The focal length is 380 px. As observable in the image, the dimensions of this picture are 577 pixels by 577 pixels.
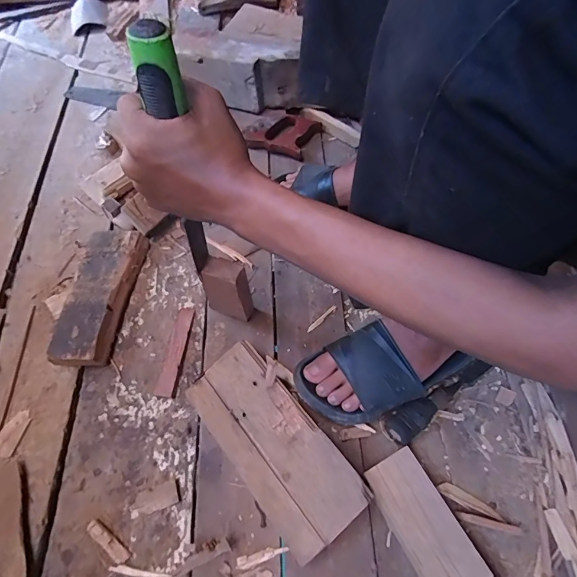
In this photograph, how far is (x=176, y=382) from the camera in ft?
1.771

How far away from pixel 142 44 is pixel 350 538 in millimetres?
524

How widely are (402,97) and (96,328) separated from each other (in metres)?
0.512

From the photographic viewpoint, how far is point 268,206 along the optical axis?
0.986 ft

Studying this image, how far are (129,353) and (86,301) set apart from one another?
0.099 m

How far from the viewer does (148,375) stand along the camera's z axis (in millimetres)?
548

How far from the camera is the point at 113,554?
0.443 metres

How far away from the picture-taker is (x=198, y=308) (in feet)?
1.959

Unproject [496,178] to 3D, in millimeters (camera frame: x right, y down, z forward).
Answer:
(101, -54, 185)

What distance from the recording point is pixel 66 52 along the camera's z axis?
90.1 cm

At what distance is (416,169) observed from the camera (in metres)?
0.211

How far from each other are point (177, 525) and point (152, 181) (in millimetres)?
404

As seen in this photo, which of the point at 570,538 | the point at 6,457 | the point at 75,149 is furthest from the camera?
the point at 75,149

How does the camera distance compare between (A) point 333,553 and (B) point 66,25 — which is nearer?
(A) point 333,553

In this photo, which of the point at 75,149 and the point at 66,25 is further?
the point at 66,25

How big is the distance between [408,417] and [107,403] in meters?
0.405

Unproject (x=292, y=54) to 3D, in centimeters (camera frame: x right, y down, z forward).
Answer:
(0.7, -43.5, 71.0)

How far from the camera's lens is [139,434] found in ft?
1.682

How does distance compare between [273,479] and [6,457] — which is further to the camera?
[6,457]

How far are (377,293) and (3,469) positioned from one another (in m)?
0.531

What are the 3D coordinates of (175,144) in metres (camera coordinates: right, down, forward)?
(-0.084, -0.107, 0.285)

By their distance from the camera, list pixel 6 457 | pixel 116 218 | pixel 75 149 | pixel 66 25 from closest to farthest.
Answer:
pixel 6 457, pixel 116 218, pixel 75 149, pixel 66 25

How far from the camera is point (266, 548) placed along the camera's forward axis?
0.445 m
